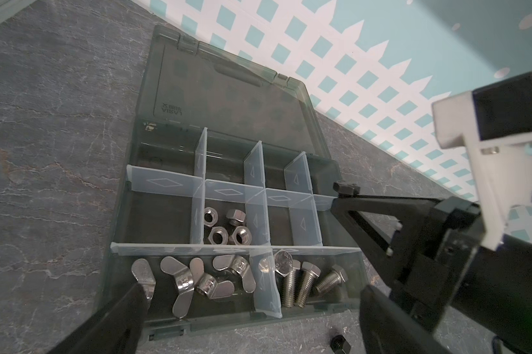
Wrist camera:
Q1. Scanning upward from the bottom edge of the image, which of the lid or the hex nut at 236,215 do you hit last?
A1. the lid

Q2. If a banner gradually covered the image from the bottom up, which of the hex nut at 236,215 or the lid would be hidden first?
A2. the hex nut

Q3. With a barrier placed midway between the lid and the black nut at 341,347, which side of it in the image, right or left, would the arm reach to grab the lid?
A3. left

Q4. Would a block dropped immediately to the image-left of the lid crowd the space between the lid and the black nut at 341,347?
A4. no

